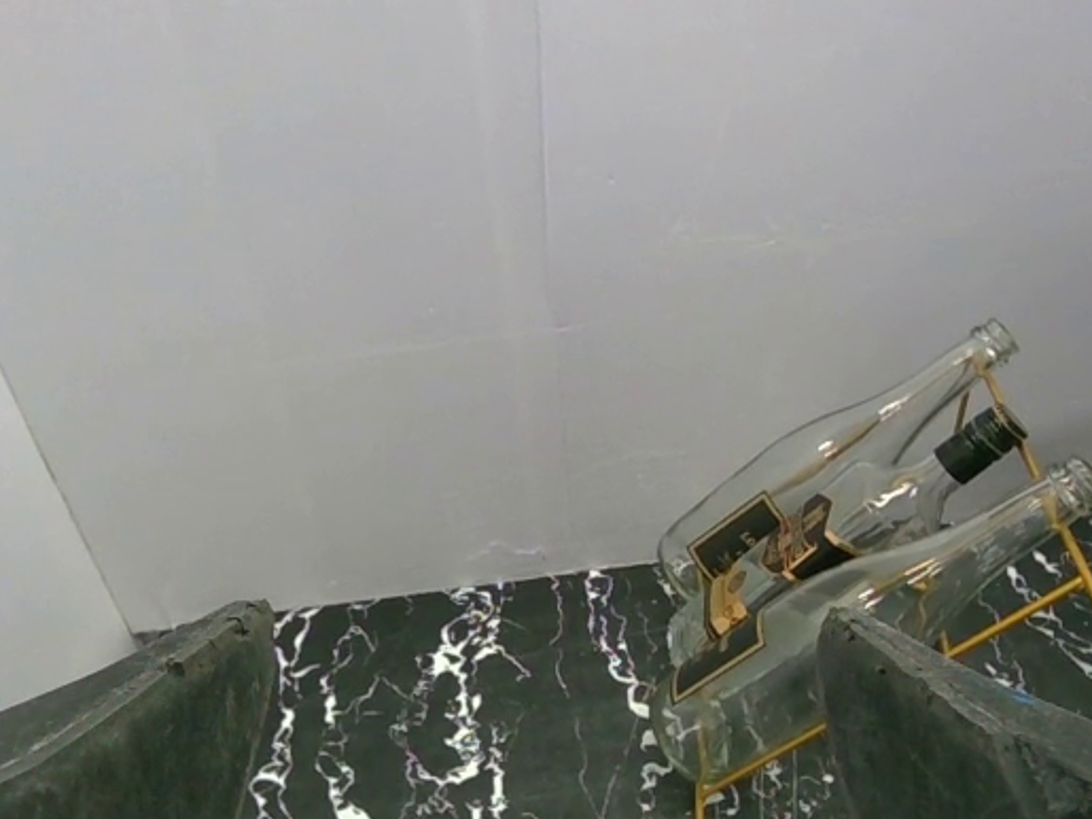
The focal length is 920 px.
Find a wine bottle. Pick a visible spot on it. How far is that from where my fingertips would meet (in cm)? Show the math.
Where the fingertips would meet: pixel (541, 628), depth ≈ 14.9 cm
Wine bottle: pixel (868, 429), depth ≈ 64.8 cm
Ahead = object depth - fingertip depth = 64.8 - 14.9 = 49.9 cm
Right of the fingertips ≈ 22.4 cm
Down from the fingertips ≈ -8.1 cm
Total distance = sqrt(ahead^2 + right^2 + down^2) = sqrt(49.9^2 + 22.4^2 + (-8.1)^2) = 55.3 cm
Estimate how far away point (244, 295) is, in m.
0.66
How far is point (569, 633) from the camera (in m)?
0.76
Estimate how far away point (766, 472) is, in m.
0.69
